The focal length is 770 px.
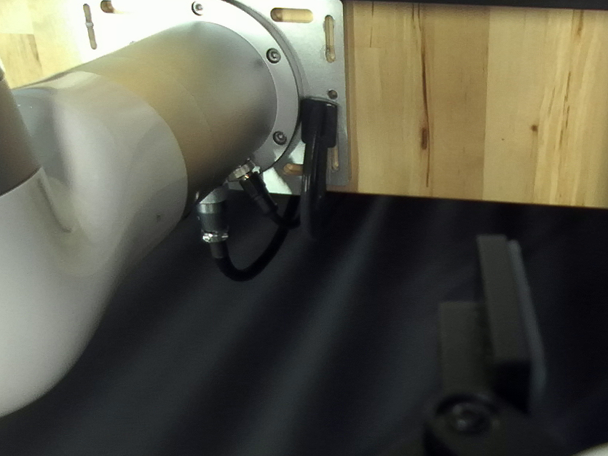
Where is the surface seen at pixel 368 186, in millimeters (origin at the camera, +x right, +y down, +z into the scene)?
(46, -29, 550)

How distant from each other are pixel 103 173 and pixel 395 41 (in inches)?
8.99

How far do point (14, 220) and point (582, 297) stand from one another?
63.5cm

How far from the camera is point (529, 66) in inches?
19.05

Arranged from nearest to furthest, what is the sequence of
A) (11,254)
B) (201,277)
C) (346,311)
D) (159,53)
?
1. (11,254)
2. (159,53)
3. (346,311)
4. (201,277)

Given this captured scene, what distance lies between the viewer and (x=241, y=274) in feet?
2.054

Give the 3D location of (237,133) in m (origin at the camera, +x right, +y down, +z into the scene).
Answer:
(-0.037, -0.054, 0.462)

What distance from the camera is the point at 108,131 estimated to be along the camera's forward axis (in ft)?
1.208

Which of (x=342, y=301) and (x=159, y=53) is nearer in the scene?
(x=159, y=53)

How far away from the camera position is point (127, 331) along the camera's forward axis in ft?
2.598

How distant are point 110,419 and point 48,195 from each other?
40.7 centimetres

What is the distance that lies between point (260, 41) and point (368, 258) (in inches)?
17.63

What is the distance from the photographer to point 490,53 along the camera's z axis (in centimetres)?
48.8

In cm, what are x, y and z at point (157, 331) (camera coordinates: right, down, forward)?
(-14.2, 10.4, 79.1)

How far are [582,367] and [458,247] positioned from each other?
29.0cm

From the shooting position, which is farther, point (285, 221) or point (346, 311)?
point (346, 311)

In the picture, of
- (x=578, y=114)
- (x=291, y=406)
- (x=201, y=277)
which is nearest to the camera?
(x=578, y=114)

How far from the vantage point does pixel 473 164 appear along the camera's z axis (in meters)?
0.521

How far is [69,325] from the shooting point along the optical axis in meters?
0.316

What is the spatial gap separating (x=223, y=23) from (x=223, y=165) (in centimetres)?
10.5

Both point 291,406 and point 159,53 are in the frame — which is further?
point 291,406

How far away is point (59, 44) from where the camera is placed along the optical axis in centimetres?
57.5

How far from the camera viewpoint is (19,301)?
29.8 centimetres
